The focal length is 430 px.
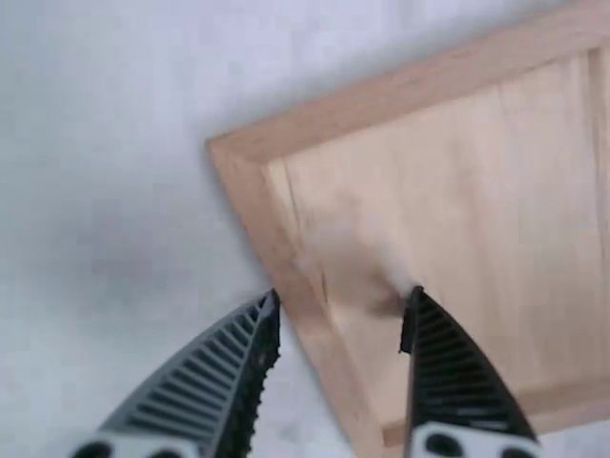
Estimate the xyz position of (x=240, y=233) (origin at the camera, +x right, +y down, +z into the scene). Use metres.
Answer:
(-0.017, 0.001, 0.115)

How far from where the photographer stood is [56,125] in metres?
0.102

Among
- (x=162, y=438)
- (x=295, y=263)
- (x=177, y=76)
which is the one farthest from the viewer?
(x=295, y=263)

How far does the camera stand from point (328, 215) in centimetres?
12.0

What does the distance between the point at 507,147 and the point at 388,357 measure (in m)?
0.074

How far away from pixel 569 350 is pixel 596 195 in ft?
0.185

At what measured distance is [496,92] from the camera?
10.5 cm

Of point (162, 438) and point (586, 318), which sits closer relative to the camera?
point (162, 438)

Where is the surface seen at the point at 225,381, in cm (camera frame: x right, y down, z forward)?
(-1.7, 3.2, 9.2)

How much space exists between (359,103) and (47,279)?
0.319ft

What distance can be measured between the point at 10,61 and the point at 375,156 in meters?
0.088

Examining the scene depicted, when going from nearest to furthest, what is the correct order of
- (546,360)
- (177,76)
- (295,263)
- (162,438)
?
(162,438) < (177,76) < (295,263) < (546,360)

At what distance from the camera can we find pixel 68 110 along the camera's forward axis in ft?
0.331

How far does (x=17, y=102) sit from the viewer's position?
100 millimetres

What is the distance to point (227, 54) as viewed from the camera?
96mm

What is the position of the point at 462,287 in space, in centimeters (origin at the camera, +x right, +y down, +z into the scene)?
(4.7, 1.7, 12.9)

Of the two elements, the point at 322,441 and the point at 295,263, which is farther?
the point at 322,441

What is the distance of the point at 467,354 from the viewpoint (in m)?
0.097

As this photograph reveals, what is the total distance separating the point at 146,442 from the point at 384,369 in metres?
0.088

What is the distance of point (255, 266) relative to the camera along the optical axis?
0.119 m

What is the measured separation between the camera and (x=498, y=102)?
0.106 meters

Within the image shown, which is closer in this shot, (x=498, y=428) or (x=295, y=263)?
(x=498, y=428)
